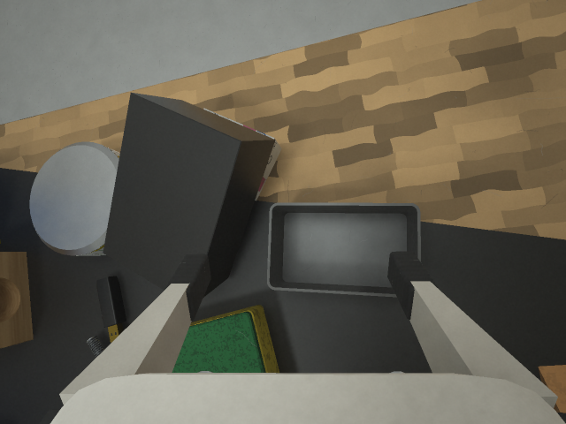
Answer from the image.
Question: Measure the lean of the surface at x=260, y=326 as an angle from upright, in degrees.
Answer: 1°

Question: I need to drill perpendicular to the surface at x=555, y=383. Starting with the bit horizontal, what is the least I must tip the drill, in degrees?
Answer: 55°

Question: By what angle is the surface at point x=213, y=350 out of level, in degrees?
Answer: 0°

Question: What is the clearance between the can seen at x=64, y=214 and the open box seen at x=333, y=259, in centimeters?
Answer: 10.6 cm

